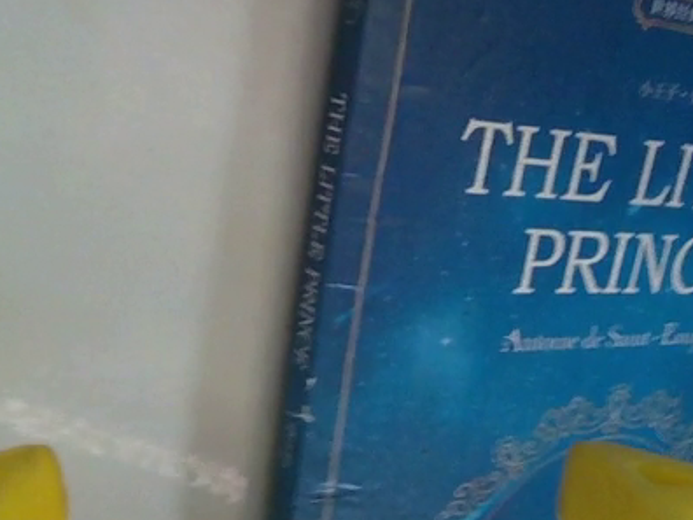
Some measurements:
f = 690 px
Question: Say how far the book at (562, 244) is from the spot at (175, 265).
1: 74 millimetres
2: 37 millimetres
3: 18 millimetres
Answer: 1

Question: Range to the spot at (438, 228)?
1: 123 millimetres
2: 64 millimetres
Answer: 1

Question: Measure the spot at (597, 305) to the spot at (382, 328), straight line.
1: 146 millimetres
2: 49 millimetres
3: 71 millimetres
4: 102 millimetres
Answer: 2

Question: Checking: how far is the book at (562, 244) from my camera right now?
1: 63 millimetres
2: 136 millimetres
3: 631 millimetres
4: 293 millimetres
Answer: 2

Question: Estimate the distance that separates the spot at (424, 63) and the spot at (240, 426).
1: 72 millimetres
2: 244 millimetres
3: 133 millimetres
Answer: 1

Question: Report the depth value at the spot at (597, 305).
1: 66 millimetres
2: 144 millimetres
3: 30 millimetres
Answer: 2

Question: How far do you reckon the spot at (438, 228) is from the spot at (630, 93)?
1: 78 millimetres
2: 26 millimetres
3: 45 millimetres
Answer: 3

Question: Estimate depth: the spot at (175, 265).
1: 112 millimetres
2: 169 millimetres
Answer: 1

